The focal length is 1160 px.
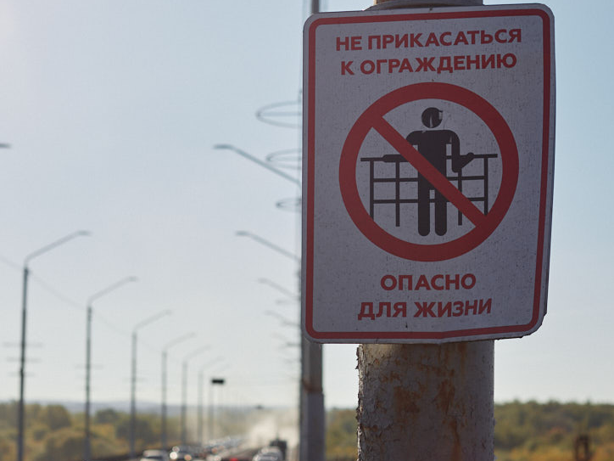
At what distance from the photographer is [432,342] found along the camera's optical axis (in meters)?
2.42

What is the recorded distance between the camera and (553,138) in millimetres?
2458

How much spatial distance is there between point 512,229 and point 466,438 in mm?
445

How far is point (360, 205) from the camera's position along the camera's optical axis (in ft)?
8.05

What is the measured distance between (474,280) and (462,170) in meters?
0.23

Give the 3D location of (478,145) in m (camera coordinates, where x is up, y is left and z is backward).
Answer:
(0.18, -0.36, -2.46)

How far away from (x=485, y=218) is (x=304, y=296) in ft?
1.38

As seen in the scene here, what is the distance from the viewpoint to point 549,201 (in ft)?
8.03

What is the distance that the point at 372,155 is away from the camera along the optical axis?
2466 millimetres

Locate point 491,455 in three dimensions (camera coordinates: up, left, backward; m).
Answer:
(-0.48, -0.39, -2.47)

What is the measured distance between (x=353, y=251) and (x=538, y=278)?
389mm

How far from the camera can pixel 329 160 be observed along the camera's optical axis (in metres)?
2.50

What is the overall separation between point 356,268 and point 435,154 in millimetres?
290

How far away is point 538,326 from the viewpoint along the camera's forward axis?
2.42 m

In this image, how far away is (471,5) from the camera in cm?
258

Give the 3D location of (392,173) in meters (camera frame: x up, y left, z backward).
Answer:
(0.12, -0.18, -2.45)

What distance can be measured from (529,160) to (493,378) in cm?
47

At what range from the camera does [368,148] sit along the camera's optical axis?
2472 millimetres
